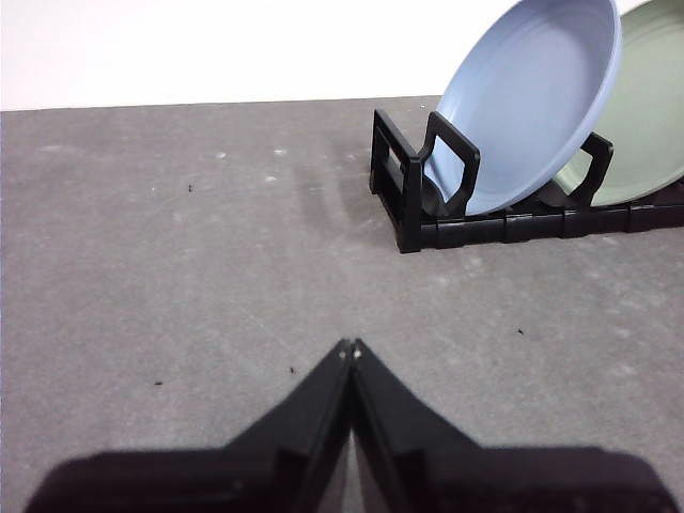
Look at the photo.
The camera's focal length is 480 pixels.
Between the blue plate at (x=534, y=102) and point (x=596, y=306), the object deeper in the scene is the blue plate at (x=534, y=102).
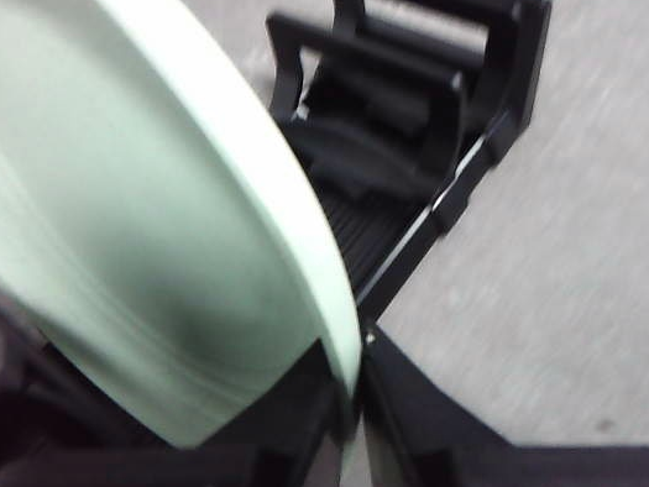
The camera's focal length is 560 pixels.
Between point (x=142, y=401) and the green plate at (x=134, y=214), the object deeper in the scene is point (x=142, y=401).
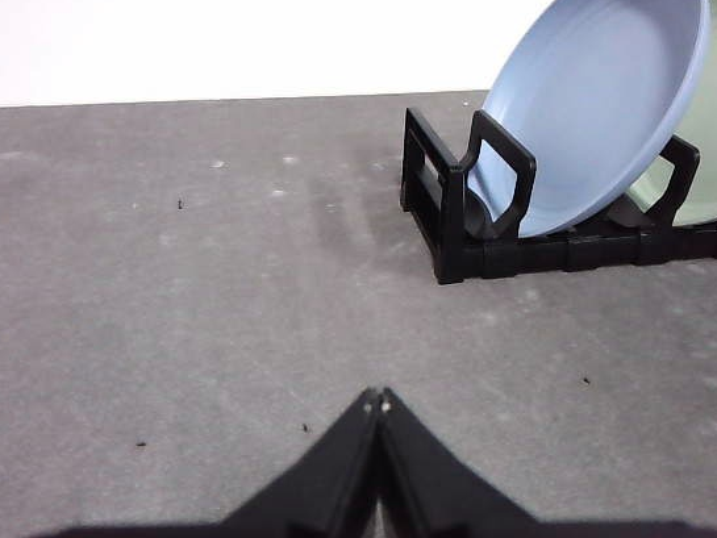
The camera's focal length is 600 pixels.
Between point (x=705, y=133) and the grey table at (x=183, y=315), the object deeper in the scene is point (x=705, y=133).
